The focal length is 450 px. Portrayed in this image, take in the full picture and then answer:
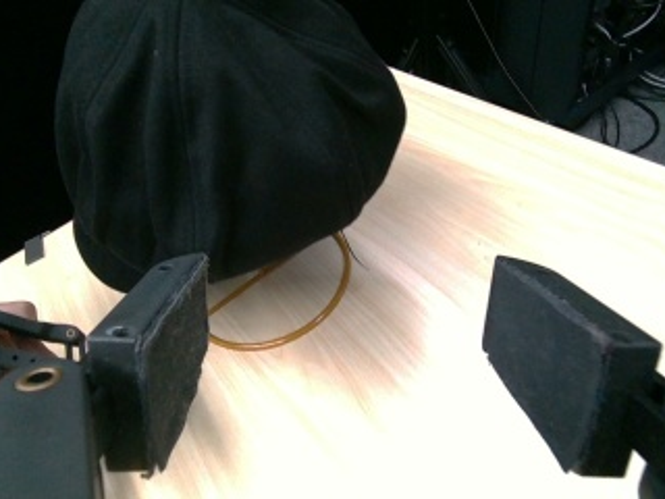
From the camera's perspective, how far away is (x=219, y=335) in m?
0.385

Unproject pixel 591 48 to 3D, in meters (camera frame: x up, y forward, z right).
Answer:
(0.568, 1.320, 0.729)

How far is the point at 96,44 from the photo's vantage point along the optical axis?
0.218 meters

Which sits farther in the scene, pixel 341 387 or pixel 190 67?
pixel 341 387

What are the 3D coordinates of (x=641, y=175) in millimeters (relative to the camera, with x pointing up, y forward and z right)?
(65, 413, 270)

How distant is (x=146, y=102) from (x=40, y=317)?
336mm

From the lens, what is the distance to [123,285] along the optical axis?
0.299 meters

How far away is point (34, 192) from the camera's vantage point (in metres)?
1.055

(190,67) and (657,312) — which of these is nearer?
(190,67)

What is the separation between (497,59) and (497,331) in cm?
150.6

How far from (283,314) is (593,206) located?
0.280 m

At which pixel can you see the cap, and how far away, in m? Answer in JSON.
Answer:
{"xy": [227, 134], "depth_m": 0.217}

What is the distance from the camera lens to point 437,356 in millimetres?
333

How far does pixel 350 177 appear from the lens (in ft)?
0.800

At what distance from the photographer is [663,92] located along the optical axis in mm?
1488

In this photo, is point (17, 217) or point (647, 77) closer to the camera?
point (17, 217)

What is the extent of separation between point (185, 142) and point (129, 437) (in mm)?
178

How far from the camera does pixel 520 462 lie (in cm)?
27.9
